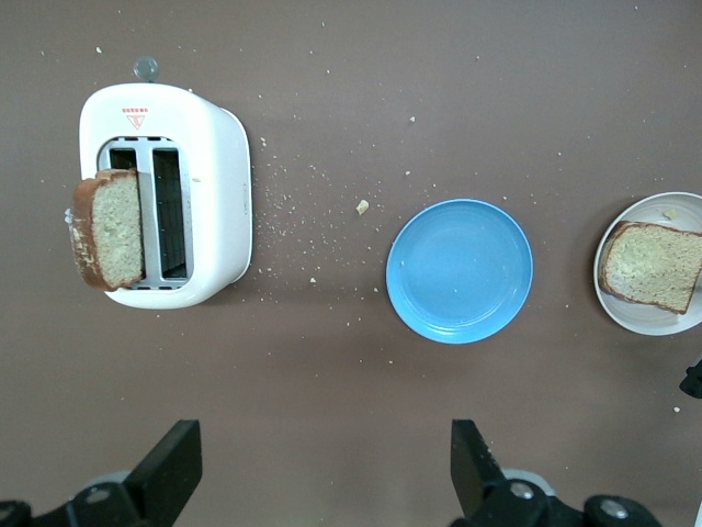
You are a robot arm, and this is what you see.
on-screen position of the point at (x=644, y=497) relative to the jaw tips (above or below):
below
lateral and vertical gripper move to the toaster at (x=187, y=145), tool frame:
5.9 in left / 6.2 in up
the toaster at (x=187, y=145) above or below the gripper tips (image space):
above
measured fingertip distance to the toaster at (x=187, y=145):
13.2 in
